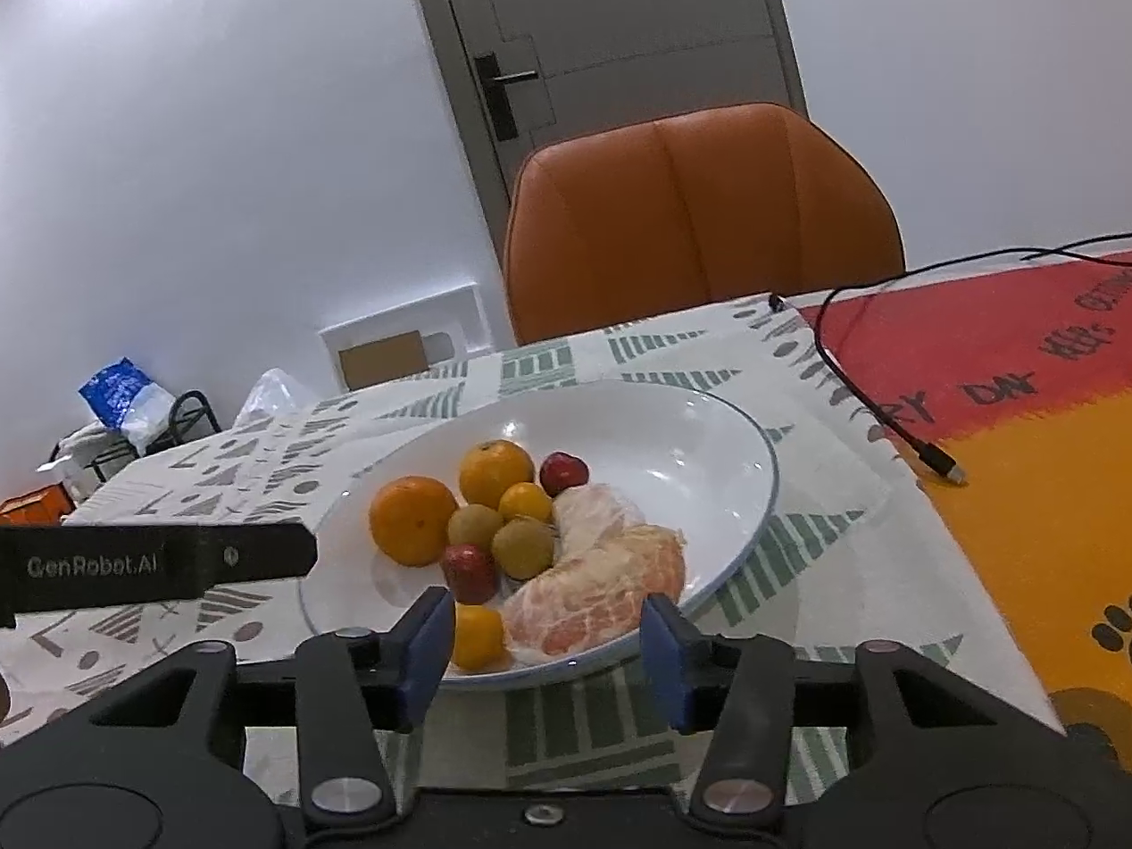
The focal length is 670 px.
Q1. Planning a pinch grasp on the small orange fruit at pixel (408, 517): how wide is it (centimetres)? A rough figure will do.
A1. about 4 centimetres

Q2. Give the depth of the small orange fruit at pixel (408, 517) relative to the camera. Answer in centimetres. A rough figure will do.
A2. about 30 centimetres

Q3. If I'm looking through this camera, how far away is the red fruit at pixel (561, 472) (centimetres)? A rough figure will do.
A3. about 32 centimetres

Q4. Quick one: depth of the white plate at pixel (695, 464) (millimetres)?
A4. about 291 millimetres

